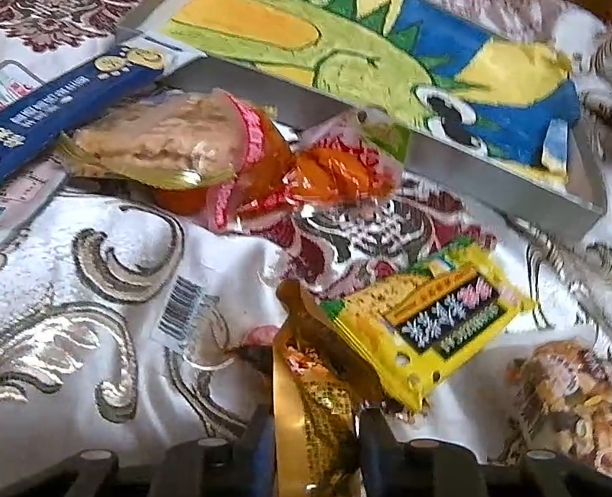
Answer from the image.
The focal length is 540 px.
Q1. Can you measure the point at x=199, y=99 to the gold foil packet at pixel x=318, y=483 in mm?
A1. 195 mm

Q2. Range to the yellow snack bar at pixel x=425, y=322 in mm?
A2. 224 mm

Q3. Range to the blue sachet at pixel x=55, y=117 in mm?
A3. 224 mm

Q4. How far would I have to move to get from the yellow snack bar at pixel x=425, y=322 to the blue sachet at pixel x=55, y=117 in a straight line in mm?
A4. 192 mm

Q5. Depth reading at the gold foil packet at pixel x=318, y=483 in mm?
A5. 127 mm

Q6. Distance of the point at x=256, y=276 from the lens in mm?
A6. 227 mm

